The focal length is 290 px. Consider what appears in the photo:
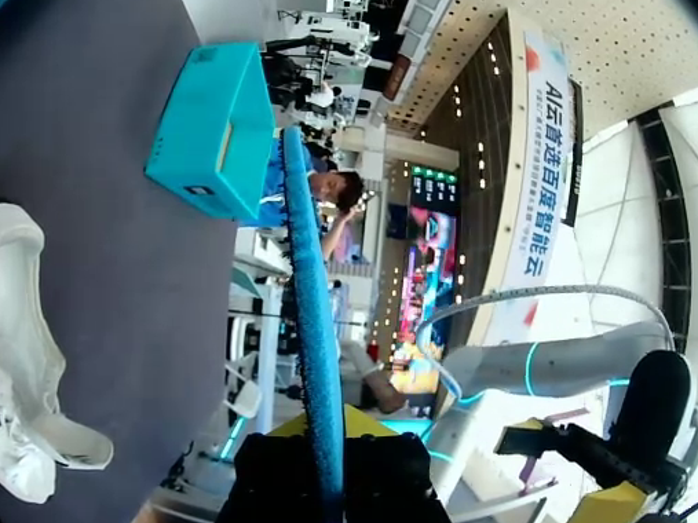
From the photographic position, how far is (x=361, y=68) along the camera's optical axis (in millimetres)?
5233

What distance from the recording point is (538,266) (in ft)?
18.402

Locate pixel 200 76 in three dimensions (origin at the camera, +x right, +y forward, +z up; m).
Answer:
(-0.267, 0.411, 0.356)

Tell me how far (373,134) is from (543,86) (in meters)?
4.948

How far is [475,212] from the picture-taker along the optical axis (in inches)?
259.98

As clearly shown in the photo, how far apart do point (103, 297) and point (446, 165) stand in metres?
8.026

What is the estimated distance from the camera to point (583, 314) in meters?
4.402

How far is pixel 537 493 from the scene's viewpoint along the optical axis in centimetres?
145.7

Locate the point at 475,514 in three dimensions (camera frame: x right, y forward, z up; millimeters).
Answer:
(1024, 1441, -1888)

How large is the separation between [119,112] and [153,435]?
1.991ft

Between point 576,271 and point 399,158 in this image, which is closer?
point 576,271

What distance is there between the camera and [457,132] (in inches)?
287.58

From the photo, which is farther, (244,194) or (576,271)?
(576,271)

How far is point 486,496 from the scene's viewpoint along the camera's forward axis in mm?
2481

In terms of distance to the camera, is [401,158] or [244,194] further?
[401,158]

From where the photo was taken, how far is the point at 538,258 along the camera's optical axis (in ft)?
18.387

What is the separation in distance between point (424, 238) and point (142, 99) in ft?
22.984
